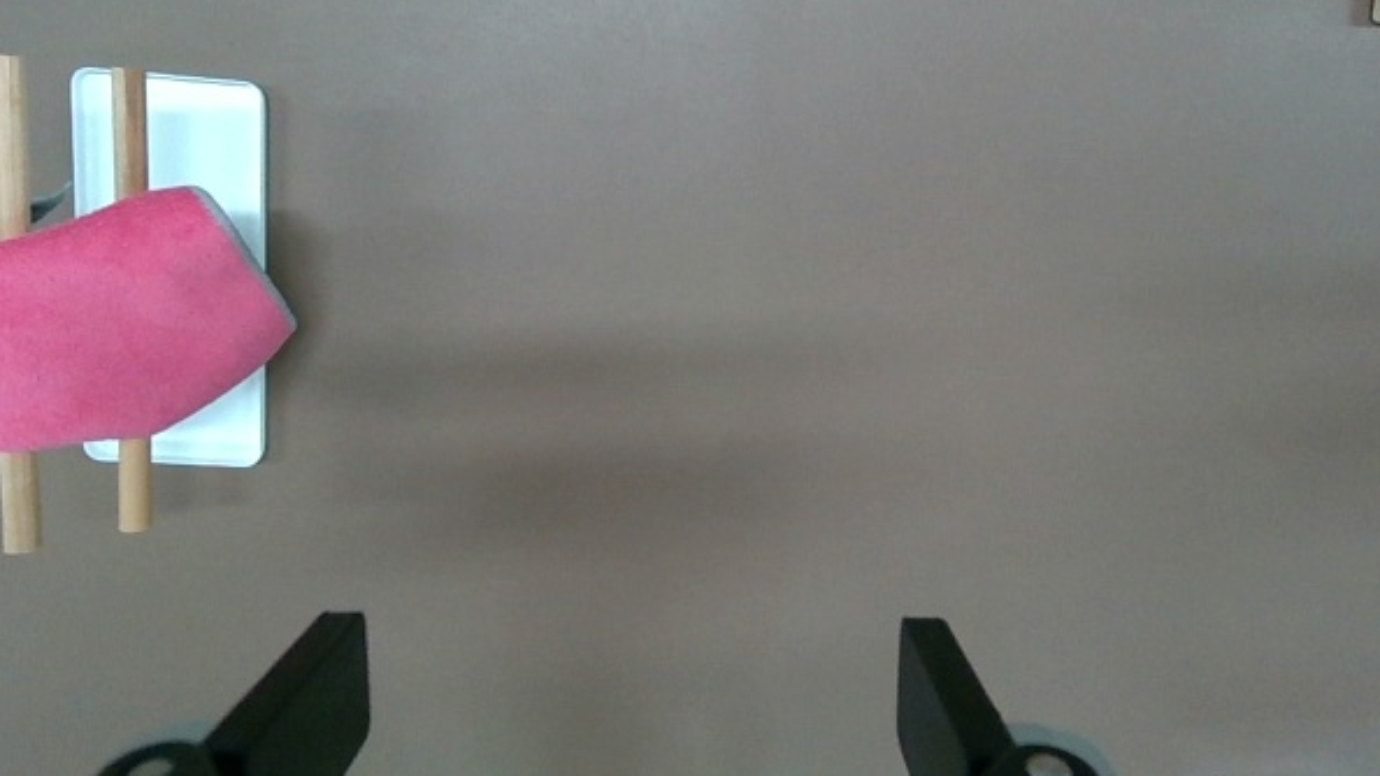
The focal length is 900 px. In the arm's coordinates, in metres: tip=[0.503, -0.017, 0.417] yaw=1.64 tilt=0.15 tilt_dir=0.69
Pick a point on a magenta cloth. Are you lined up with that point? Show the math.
Magenta cloth: pixel (108, 324)
Spot straight below the gripper: (621, 255)
Gap right in the picture ≈ -0.249 m
Gap up in the picture ≈ -0.003 m
Picture right, in the arm's axes = (cos(yaw), sin(yaw)) = (cos(1.64), sin(1.64)) = (-0.069, 0.998)
Picture up, in the arm's axes = (-sin(yaw), cos(yaw)) = (-0.998, -0.069)
Move = gap right × picture right + gap up × picture up = -0.249 × (-0.069, 0.998) + (-0.003) × (-0.998, -0.069) = (0.020, -0.248) m
Target = tip + move = (0.503, -0.017) + (0.020, -0.248) = (0.523, -0.265) m
Length of the move = √(0.020² + (-0.248)²) = 0.249 m
Lined up (within 0.02 m)? 0.249 ≥ 0.02, so no
